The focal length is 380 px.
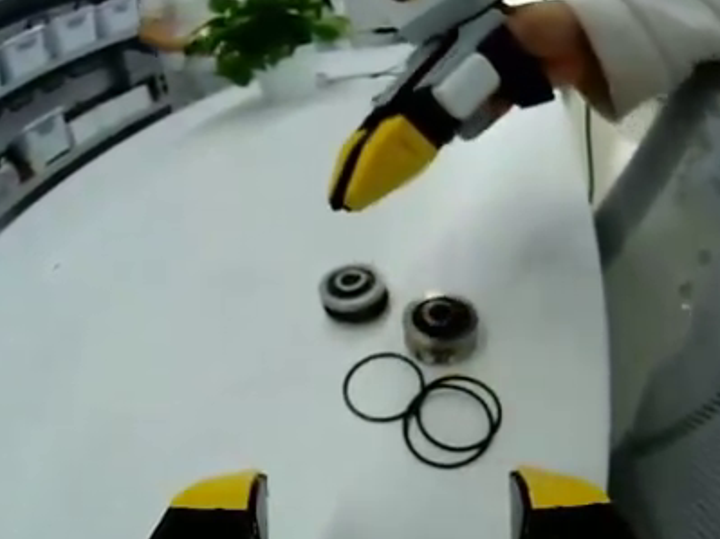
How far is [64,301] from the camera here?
0.321 metres

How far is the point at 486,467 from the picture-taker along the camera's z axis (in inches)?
5.96

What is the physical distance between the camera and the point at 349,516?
14.3 centimetres

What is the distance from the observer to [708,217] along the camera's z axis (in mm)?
176

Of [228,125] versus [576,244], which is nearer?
[576,244]

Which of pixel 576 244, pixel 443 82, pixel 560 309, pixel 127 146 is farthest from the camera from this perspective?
pixel 127 146

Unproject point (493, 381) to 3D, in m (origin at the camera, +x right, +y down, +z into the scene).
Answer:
(0.071, 0.059, 0.189)

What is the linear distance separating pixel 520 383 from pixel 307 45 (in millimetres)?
841

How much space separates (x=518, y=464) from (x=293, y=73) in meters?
0.859

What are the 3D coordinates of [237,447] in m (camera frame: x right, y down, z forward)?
(-0.066, 0.092, 0.178)

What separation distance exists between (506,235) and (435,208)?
0.071 m

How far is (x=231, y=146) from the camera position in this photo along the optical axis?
0.597m

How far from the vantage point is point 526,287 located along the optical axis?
0.788 ft

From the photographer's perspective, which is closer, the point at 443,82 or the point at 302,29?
the point at 443,82

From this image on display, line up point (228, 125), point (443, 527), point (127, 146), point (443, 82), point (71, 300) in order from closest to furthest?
point (443, 527)
point (443, 82)
point (71, 300)
point (228, 125)
point (127, 146)

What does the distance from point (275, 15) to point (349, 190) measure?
0.720 m

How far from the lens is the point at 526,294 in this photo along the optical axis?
234 mm

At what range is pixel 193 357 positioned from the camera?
0.233 metres

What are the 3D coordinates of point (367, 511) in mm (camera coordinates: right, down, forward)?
(2, 106, 144)

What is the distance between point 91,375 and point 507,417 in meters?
0.287

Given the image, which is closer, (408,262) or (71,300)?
(408,262)

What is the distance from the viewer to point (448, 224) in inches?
12.23

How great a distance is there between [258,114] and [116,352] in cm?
64.6
